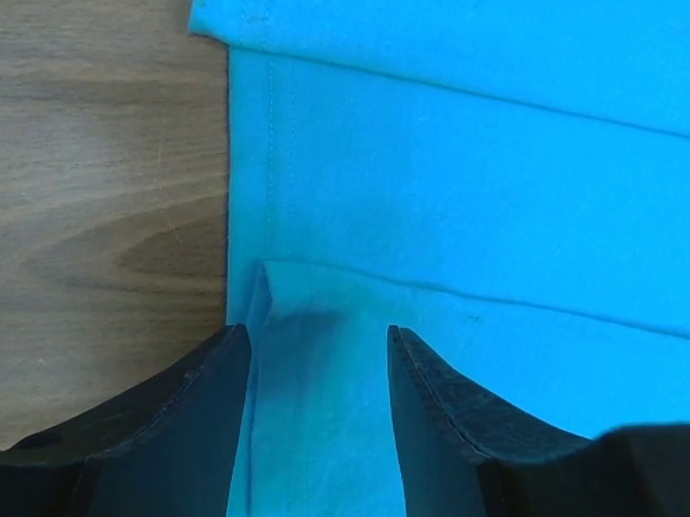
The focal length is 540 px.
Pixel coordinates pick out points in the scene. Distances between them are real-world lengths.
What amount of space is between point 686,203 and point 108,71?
0.650 ft

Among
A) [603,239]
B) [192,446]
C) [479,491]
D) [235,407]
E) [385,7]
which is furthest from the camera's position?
[603,239]

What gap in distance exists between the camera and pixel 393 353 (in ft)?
0.444

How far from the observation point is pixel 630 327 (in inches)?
8.05

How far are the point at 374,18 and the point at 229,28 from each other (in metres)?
0.041

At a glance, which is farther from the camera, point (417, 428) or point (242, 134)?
point (242, 134)

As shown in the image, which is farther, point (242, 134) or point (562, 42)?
point (562, 42)

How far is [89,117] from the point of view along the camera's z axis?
0.461 ft

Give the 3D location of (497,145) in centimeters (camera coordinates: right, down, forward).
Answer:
(4.9, -3.6, 17.5)

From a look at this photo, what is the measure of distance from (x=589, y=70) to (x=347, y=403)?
0.438 ft

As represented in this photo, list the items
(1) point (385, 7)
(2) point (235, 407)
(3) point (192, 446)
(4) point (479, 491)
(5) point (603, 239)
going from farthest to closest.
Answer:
(5) point (603, 239) → (1) point (385, 7) → (2) point (235, 407) → (3) point (192, 446) → (4) point (479, 491)

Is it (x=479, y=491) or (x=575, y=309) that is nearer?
(x=479, y=491)

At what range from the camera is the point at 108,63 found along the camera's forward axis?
5.49 inches

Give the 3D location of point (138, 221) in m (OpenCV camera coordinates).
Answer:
(-0.057, -0.010, 0.149)

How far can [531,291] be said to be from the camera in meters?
0.189

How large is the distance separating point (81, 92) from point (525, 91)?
0.130 m

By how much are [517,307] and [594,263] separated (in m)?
0.034

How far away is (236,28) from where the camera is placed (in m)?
0.145

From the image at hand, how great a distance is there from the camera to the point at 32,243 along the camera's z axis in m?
0.142

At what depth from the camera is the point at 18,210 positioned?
5.51 inches

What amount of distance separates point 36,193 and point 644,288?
204mm

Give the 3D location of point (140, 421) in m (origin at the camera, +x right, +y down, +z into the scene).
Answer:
(-0.031, 0.025, 0.082)

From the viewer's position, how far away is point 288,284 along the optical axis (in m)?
0.160
